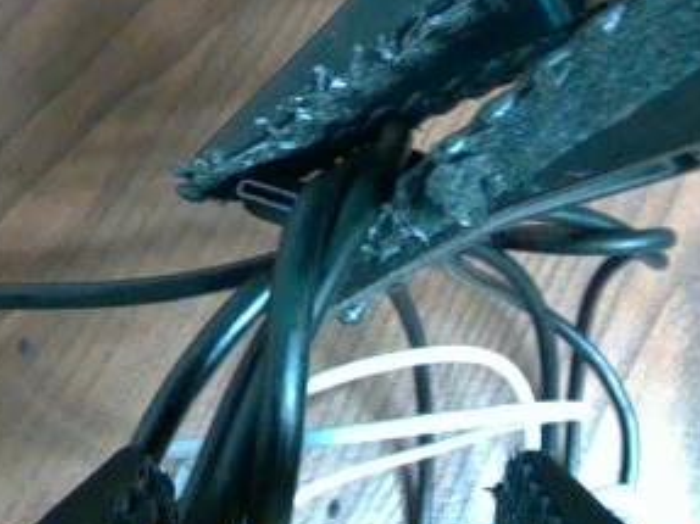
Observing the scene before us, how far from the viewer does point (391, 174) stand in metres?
0.099

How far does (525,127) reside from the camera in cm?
8.7

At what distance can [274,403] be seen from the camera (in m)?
0.088

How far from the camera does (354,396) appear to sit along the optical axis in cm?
23.9

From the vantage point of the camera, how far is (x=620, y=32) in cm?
7.9

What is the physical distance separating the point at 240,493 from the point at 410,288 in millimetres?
165

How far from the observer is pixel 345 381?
9.43 inches

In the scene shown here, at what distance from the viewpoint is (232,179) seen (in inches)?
4.05

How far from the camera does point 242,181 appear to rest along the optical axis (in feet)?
0.338

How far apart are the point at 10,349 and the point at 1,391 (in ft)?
0.037

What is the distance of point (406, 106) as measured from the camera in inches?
3.81

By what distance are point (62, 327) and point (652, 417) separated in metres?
0.187

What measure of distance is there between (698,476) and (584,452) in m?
0.042

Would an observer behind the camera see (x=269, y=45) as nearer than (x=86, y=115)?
No

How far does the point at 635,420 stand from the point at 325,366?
0.338 feet

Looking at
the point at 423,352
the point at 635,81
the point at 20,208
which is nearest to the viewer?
the point at 635,81

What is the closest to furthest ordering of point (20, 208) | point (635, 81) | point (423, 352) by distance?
1. point (635, 81)
2. point (20, 208)
3. point (423, 352)

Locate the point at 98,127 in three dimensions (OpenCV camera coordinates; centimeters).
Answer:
(-7.6, -4.1, 23.7)

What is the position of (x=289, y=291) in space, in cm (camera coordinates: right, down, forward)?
(-0.7, 0.3, 9.2)

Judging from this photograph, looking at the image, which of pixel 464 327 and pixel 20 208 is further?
pixel 464 327

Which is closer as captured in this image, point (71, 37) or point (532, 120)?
point (532, 120)

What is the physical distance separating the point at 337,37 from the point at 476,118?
1.8cm

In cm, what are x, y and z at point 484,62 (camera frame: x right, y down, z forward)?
(1.6, -2.4, 9.2)
